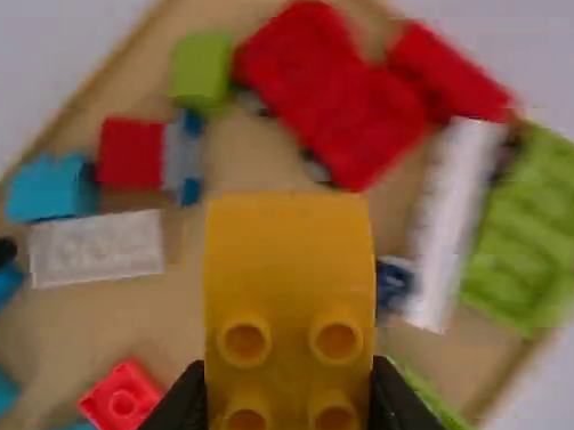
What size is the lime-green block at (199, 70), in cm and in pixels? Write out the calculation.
True span ≈ 3.6 cm
Edges: (195, 109), (205, 32)
Span in the image = √((205 − 195)² + (109 − 32)²) = 78 px
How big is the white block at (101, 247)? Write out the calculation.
True span ≈ 6.5 cm
Edges: (30, 256), (161, 240)
Span in the image = √((161 − 30)² + (256 − 240)²) = 132 px
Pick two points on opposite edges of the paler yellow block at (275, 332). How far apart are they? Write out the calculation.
True span ≈ 3.1 cm
Edges: (205, 332), (373, 332)
Span in the image = 373 − 205 = 168 px
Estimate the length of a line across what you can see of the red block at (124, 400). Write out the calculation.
True span ≈ 3.4 cm
Edges: (96, 426), (150, 377)
Span in the image = √((150 − 96)² + (426 − 377)²) = 73 px
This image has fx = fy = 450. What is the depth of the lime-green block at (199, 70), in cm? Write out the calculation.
Depth = focal length × true span / span in the image = 450 × 3.6 / 78 = 20.8 cm
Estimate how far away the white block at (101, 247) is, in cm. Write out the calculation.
Depth = focal length × true span / span in the image = 450 × 6.5 / 132 = 22.2 cm
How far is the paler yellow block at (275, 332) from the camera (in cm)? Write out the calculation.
Depth = focal length × true span / span in the image = 450 × 3.1 / 168 = 8.3 cm
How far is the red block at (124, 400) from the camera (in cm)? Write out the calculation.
Depth = focal length × true span / span in the image = 450 × 3.4 / 73 = 21.0 cm
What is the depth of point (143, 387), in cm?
21.7
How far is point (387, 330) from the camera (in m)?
0.231
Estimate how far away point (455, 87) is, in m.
0.205
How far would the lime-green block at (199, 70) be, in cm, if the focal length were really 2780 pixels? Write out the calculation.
Depth = focal length × true span / span in the image = 2780 × 3.6 / 78 = 128.3 cm
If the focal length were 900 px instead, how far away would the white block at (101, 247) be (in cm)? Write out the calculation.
Depth = focal length × true span / span in the image = 900 × 6.5 / 132 = 44.3 cm
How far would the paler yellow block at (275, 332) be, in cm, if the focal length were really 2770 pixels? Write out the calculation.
Depth = focal length × true span / span in the image = 2770 × 3.1 / 168 = 51.1 cm
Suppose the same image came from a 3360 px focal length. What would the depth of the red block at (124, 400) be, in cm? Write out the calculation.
Depth = focal length × true span / span in the image = 3360 × 3.4 / 73 = 156.5 cm
